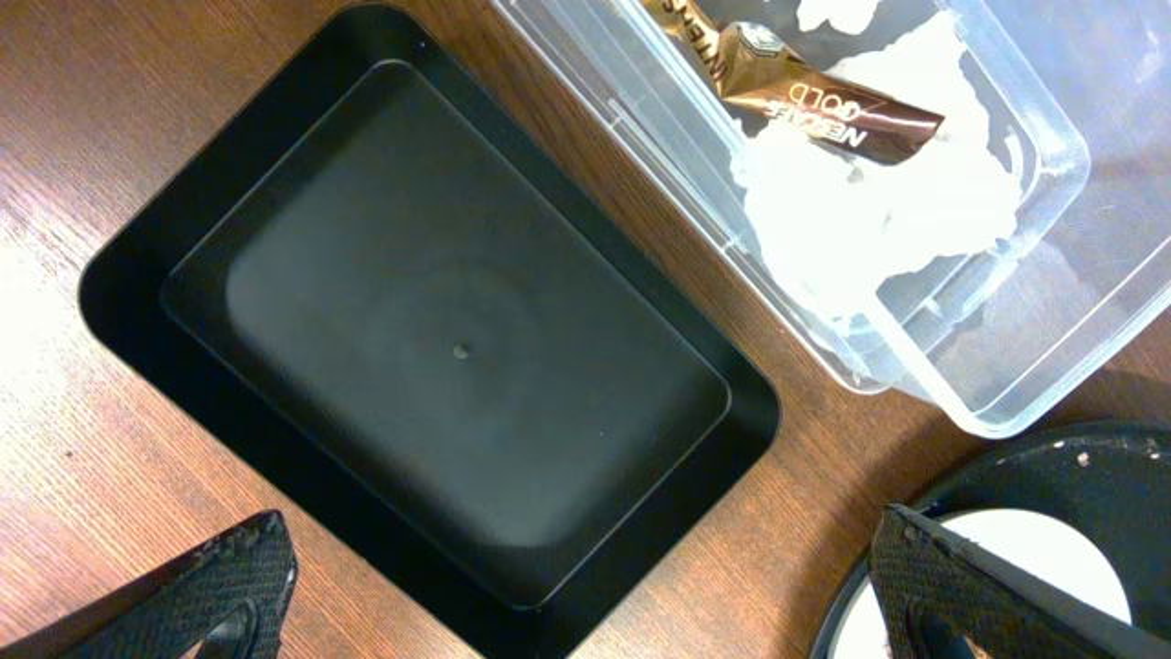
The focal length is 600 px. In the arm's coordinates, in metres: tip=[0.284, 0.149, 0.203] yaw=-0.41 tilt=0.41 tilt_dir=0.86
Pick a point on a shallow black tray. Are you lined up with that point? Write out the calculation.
Shallow black tray: at (372, 290)
Where the gripper would land: (533, 369)
Offset right in the image ≈ -0.079 m
Offset up in the image ≈ 0.040 m
Image right, in the arm's axes = (cos(yaw), sin(yaw)) = (cos(-0.41), sin(-0.41)) = (0.917, -0.399)
Image up, in the arm's axes = (-sin(yaw), cos(yaw)) = (0.399, 0.917)
Move = offset right × image right + offset up × image up = -0.079 × (0.917, -0.399) + 0.040 × (0.399, 0.917) = (-0.056, 0.068) m
New position = tip + move = (0.284, 0.149) + (-0.056, 0.068) = (0.228, 0.217) m
Distance to move = √((-0.056)² + 0.068²) = 0.088 m
Lined up (within 0.02 m)? 0.088 ≥ 0.02, so no
